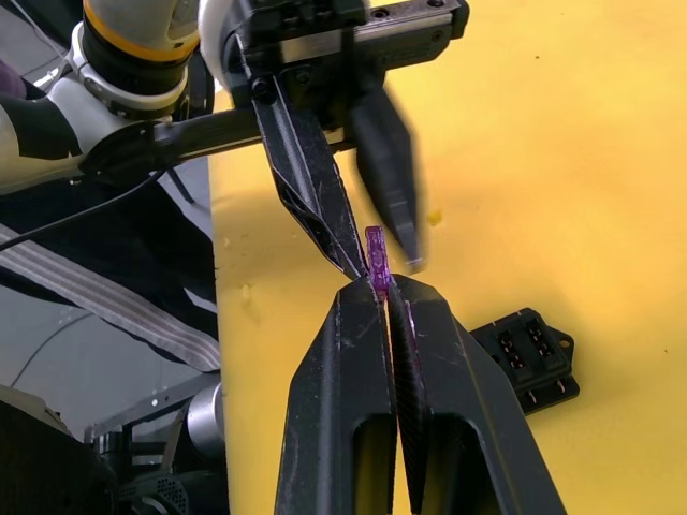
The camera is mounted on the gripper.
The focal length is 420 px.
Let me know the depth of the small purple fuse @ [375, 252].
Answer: About 104 millimetres
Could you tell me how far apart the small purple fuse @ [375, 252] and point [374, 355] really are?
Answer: About 42 millimetres
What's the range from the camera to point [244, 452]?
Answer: About 272 millimetres
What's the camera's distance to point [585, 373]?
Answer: About 223 millimetres
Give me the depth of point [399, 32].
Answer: About 143 millimetres
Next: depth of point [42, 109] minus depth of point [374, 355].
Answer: About 183 millimetres
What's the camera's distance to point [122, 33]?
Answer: About 210 millimetres
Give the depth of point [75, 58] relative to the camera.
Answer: About 238 millimetres
